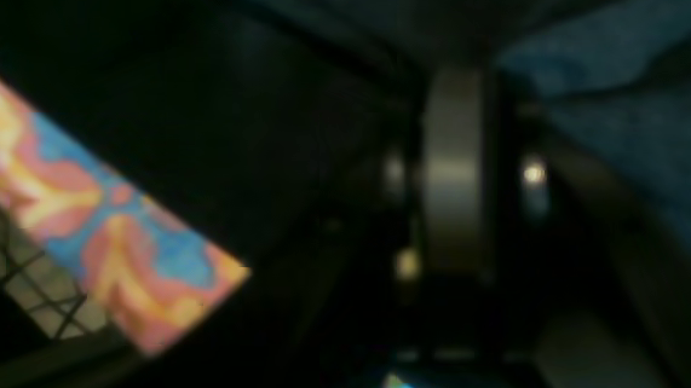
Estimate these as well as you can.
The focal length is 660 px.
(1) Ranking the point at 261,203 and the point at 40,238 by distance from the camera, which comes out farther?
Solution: The point at 40,238
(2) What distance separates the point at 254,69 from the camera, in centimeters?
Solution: 15.8 cm
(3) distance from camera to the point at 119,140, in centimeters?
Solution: 16.7 cm
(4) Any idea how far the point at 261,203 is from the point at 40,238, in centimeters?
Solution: 6.1 cm
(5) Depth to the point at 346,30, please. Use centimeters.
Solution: 15.0 cm
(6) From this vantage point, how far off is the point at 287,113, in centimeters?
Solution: 15.2 cm
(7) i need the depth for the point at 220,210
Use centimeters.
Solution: 16.0 cm
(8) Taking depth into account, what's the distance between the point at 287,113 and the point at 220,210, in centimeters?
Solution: 2.8 cm
